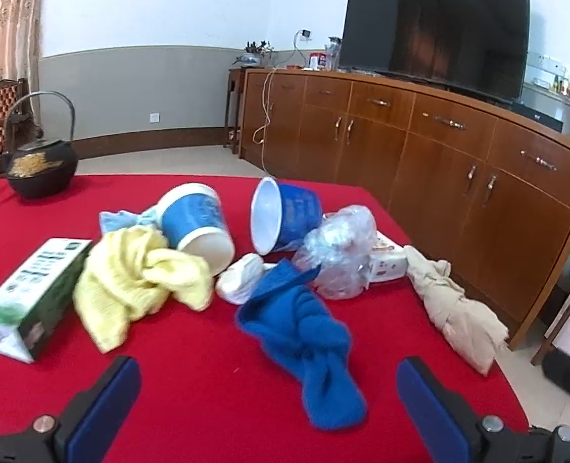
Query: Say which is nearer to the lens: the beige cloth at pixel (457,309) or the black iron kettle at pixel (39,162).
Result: beige cloth
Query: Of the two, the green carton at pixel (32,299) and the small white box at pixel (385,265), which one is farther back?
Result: small white box
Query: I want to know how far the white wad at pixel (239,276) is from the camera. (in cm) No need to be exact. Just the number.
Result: 24
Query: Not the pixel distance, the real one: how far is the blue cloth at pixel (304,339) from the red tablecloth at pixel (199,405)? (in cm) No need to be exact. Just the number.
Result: 8
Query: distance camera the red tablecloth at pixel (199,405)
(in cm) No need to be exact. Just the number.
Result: 17
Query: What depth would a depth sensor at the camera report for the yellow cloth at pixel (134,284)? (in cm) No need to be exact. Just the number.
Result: 22
